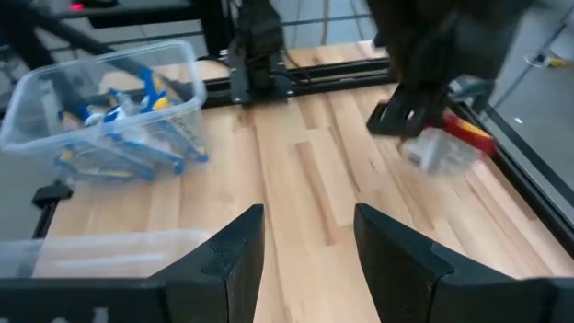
farther from viewpoint the spot at pixel (460, 39) vs the spot at pixel (533, 160): the spot at pixel (533, 160)
camera depth of the spot at pixel (303, 113): 59.6cm
the spot at pixel (540, 63) depth value: 216.8cm
d(the spot at pixel (303, 113), the spot at pixel (540, 63)): 247.0cm
which farther the spot at pixel (541, 167) or the spot at pixel (396, 240): the spot at pixel (541, 167)
